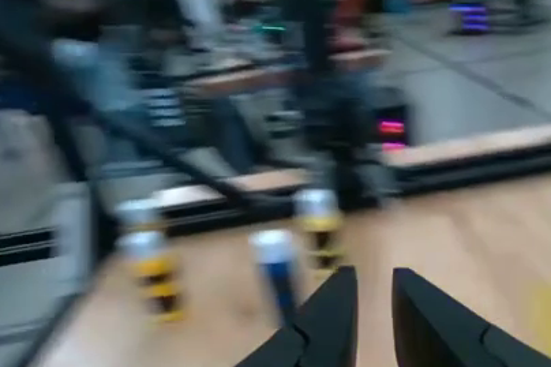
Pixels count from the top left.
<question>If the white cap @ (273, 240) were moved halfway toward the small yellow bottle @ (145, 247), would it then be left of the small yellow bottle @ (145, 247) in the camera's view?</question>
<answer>No</answer>
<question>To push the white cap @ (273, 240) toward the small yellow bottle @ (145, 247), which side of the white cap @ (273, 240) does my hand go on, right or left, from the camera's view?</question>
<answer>Right</answer>
